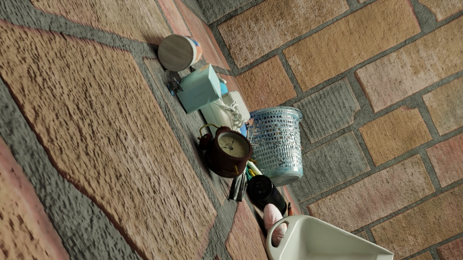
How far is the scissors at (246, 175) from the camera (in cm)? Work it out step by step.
Edge pixels: (248, 122), (233, 200)
Actual size across the view ≈ 16.5 cm
Size in the image = √((248 − 233)² + (200 − 122)²) = 79 px
Focal length ≈ 460 px
Depth = focal length × actual size ÷ size in the image = 460 × 16.5 ÷ 79 = 96.1 cm
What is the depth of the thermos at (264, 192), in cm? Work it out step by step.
Edge pixels: (252, 177), (282, 216)
Actual size across the view ≈ 13.8 cm
Size in the image = √((282 − 252)² + (216 − 177)²) = 49 px
Depth = focal length × actual size ÷ size in the image = 460 × 13.8 ÷ 49 = 129.6 cm
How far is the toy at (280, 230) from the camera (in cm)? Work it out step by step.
Edge pixels: (266, 205), (281, 239)
Actual size across the view ≈ 9.8 cm
Size in the image = √((281 − 266)² + (239 − 205)²) = 37 px
Depth = focal length × actual size ÷ size in the image = 460 × 9.8 ÷ 37 = 121.8 cm
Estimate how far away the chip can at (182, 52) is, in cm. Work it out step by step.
Edge pixels: (157, 52), (202, 52)
Actual size across the view ≈ 9.7 cm
Size in the image = 202 − 157 = 45 px
Depth = focal length × actual size ÷ size in the image = 460 × 9.7 ÷ 45 = 99.2 cm
